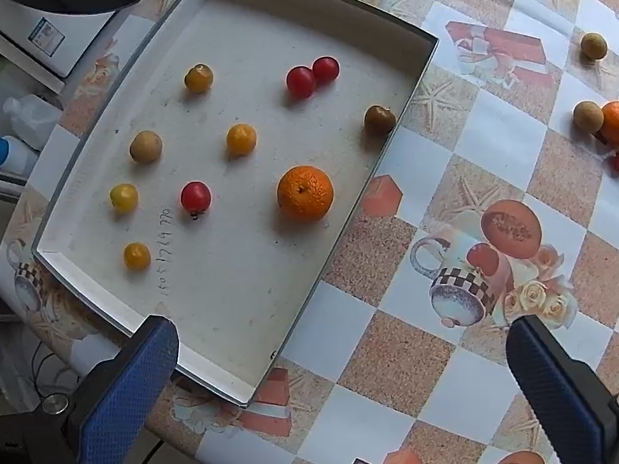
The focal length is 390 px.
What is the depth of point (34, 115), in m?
0.67
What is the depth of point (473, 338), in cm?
26.4
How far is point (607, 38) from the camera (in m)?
0.30
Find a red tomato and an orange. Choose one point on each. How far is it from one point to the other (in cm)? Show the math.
Red tomato: pixel (298, 79), depth: about 26.9 cm
Orange: pixel (305, 188), depth: about 24.6 cm
Offset in the image plane: about 8.1 cm
Depth offset = 26.9 - 24.6 = 2.3 cm
Total distance = sqrt(offset in the image plane^2 + depth offset^2) = sqrt(8.1^2 + 2.3^2) = 8.4 cm
